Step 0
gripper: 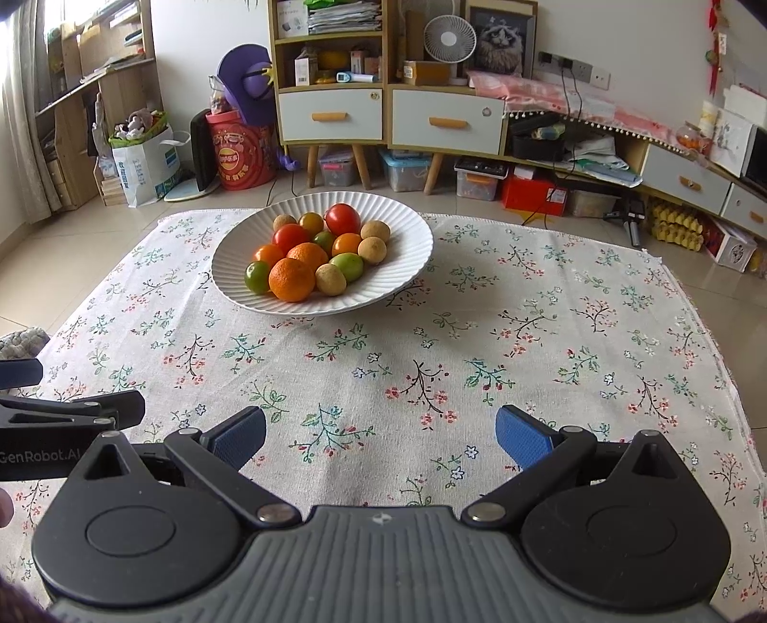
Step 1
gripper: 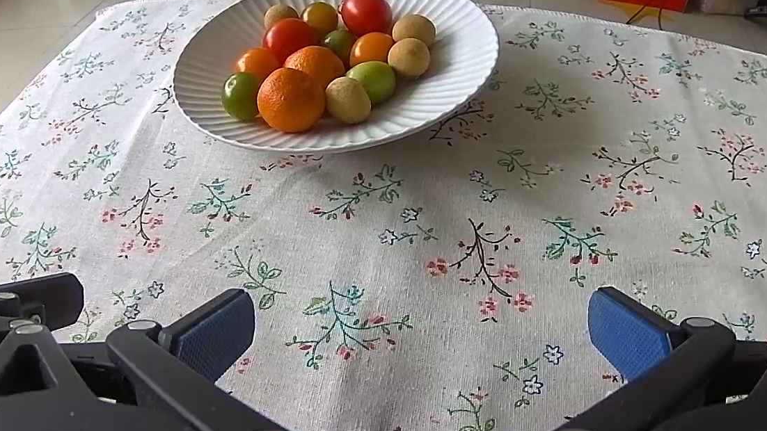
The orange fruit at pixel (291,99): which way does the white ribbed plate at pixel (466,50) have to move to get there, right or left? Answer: Left
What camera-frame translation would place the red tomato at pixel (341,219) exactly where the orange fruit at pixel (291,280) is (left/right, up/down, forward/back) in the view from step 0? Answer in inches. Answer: Left: 1.2 inches, then down: 2.7 inches, then back: 3.0 inches
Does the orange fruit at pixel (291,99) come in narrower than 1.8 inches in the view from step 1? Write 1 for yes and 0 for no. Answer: 1
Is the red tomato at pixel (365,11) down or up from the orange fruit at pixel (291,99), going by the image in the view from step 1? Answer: Up
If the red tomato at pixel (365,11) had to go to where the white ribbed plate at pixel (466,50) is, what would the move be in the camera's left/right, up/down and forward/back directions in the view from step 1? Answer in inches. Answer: Right: 2.6 inches, then down: 1.2 inches, then back: 0.6 inches
